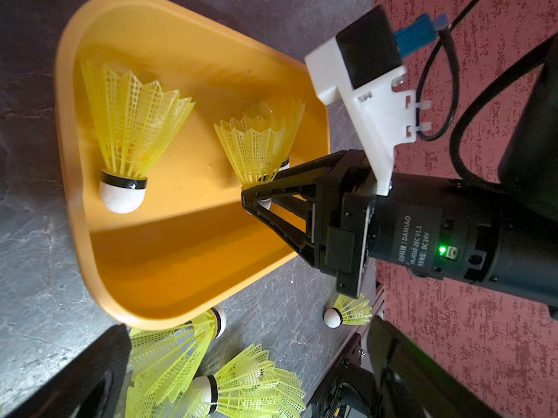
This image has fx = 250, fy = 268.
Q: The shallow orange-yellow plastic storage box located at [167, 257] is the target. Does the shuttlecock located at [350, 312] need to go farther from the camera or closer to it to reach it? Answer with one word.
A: closer
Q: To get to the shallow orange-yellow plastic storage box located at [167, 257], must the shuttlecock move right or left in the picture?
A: left
